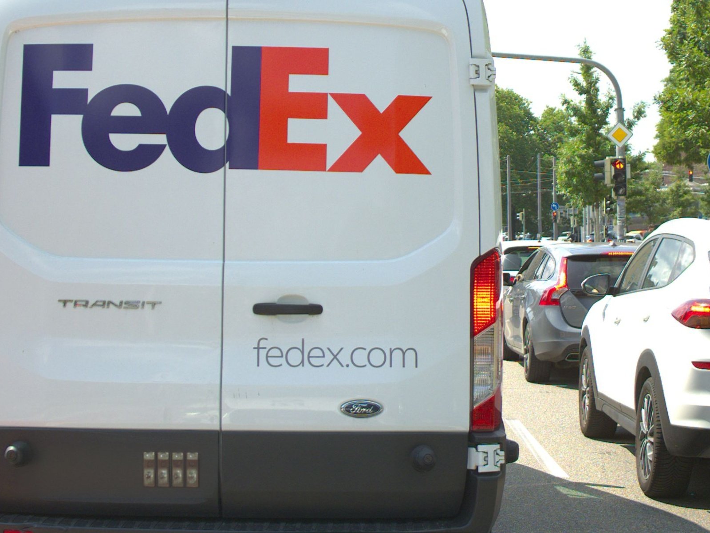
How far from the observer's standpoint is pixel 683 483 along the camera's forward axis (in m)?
8.56

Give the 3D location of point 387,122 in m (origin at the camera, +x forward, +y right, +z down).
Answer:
(5.20, 0.11, -0.49)

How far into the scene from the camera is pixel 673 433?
8.44 meters

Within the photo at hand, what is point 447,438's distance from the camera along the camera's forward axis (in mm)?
5193

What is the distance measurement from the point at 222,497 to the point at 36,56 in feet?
5.41

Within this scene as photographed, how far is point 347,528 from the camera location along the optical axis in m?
5.08

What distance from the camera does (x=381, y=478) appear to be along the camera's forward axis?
511cm

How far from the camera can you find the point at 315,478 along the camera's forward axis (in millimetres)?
5085

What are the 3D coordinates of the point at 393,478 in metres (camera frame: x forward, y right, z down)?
(5.11, 0.13, 0.71)

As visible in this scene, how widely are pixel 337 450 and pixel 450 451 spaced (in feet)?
1.26

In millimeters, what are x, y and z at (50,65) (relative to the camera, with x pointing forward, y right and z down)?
(5258, -1057, -692)

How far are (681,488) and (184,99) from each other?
15.0 feet

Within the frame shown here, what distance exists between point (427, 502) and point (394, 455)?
0.20 m

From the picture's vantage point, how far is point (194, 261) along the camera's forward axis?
16.9 ft

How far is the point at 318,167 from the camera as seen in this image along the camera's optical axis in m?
5.18

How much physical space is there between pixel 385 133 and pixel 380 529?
1.32m

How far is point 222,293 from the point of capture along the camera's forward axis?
17.0 ft

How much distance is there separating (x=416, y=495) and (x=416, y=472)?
109 millimetres
